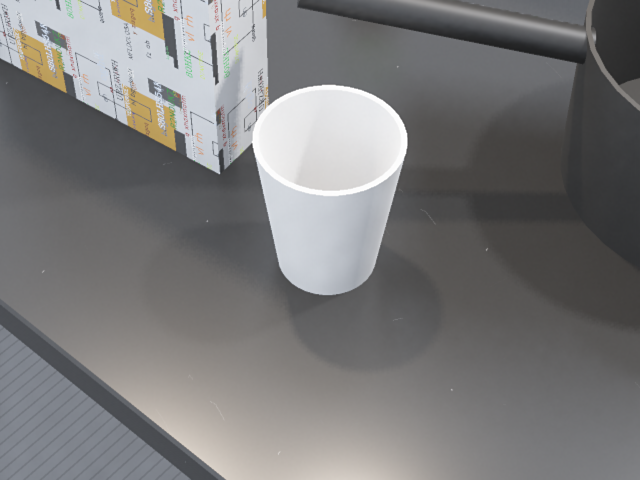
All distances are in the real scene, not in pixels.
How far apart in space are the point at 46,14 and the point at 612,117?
0.36 meters

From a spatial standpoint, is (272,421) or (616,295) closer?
(272,421)

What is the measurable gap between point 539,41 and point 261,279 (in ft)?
0.70

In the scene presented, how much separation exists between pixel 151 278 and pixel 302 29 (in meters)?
0.24

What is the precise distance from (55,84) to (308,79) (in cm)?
17.1

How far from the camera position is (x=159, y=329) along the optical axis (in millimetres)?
740

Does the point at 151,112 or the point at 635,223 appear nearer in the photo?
the point at 635,223

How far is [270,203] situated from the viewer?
710mm

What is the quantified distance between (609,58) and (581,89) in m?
0.10

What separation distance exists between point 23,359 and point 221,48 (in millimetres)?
969

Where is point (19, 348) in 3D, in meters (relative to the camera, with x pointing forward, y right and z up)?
(1.635, -0.384, -0.138)

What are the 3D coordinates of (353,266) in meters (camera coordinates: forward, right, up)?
(0.737, 0.019, -0.015)

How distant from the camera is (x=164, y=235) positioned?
2.578ft

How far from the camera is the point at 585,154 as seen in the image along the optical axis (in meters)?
0.77

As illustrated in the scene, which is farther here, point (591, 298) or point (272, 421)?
point (591, 298)

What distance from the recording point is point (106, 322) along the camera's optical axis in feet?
2.44

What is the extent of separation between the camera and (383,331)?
0.74 m

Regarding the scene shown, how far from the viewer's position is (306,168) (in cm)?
76.0

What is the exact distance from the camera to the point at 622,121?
2.343 ft

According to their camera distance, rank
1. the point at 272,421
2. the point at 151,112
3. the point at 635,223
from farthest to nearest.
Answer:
the point at 151,112
the point at 635,223
the point at 272,421

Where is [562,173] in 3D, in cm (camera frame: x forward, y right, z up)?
(82.0, 15.5, 4.3)

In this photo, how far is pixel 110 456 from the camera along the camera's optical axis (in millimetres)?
1535

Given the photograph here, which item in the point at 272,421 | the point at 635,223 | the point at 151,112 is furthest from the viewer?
the point at 151,112
